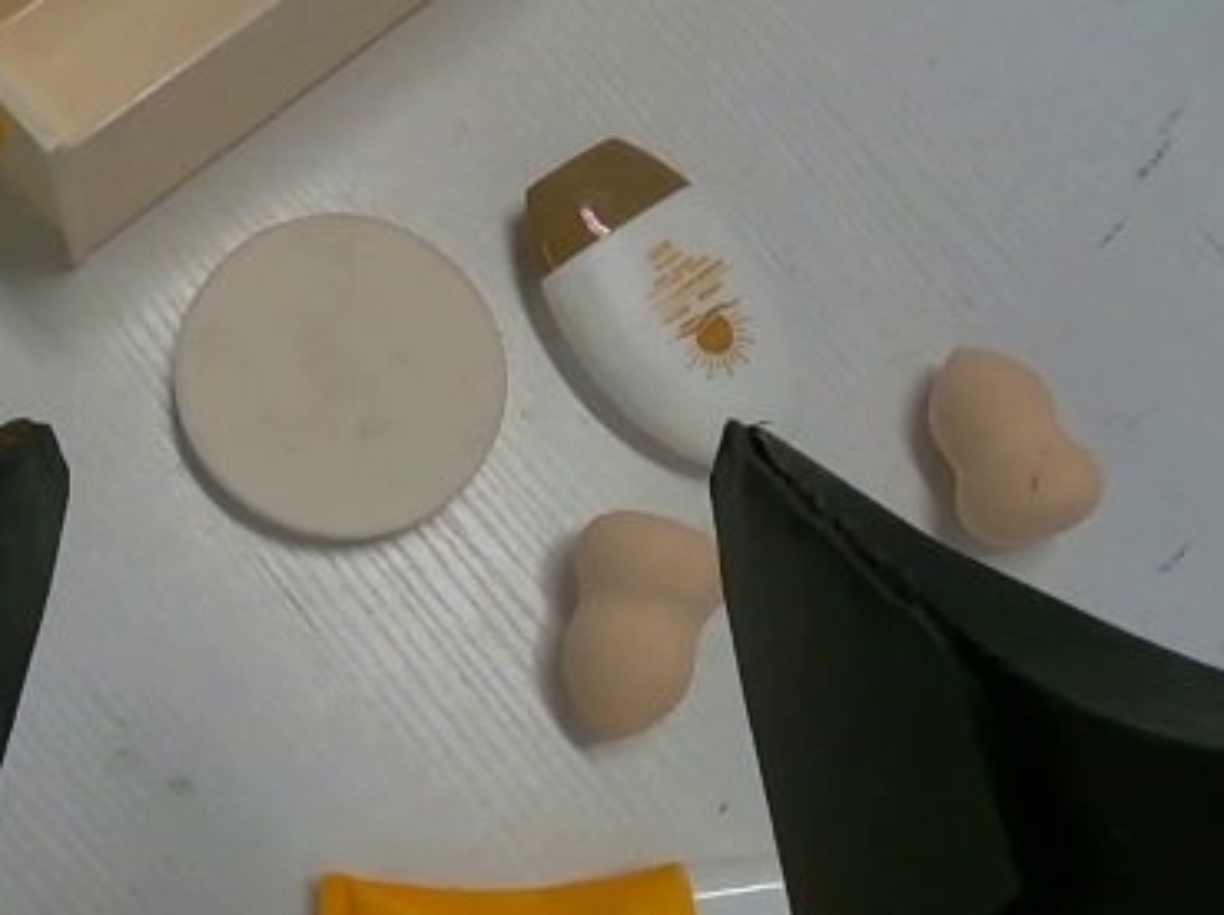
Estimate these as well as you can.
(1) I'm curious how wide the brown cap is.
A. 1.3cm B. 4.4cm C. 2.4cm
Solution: C
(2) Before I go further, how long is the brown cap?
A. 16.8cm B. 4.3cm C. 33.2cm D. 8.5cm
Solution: B
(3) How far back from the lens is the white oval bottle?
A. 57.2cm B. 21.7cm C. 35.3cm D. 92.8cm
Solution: C
